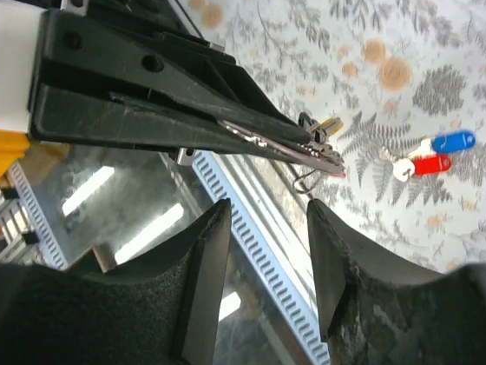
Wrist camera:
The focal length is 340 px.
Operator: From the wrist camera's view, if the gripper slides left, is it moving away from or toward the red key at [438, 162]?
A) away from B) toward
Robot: A
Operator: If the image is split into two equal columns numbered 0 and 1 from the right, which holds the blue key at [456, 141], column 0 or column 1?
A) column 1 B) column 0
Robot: B
